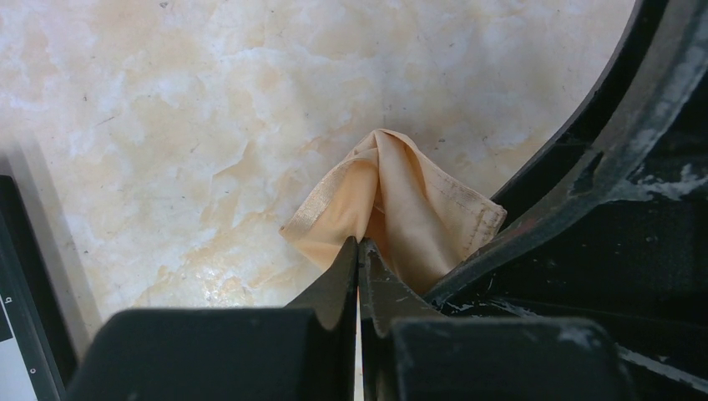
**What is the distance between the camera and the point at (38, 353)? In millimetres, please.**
~169 millimeters

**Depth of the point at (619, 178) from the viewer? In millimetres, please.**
~61 millimeters

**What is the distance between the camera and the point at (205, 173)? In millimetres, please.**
~187 millimeters

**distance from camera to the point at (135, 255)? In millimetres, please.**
~188 millimeters

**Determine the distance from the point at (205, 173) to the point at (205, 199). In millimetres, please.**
~13 millimeters

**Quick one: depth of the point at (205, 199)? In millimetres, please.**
~187 millimeters

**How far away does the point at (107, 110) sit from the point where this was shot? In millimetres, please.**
~187 millimeters

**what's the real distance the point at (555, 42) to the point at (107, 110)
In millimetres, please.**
~236 millimeters

